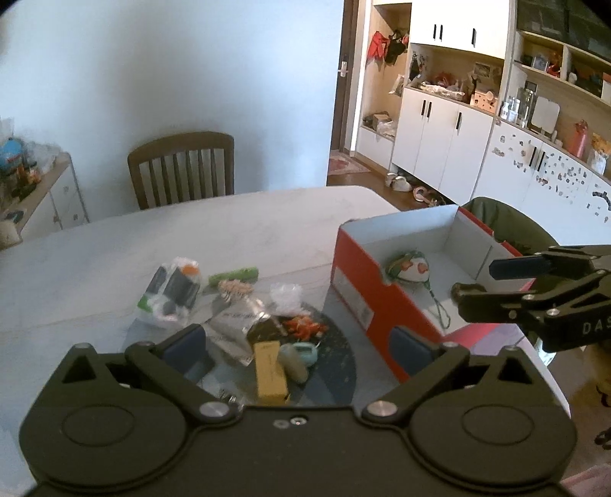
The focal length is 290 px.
How far does point <471, 191> lie from the point of view of this shot?
[1] 158 centimetres
[2] 334 centimetres
=> 1
Guess how far point <335, 16> is from the lens.
[1] 255 centimetres
[2] 150 centimetres
[3] 435 centimetres
[4] 88 centimetres
=> 4
How much farther away does point <504, 145> sit than point <525, 394>?
[1] 64 centimetres
[2] 124 centimetres
=> 2
What's the depth of point <97, 319> in this frame?
[1] 77 centimetres
[2] 33 centimetres
[3] 50 centimetres
=> 2
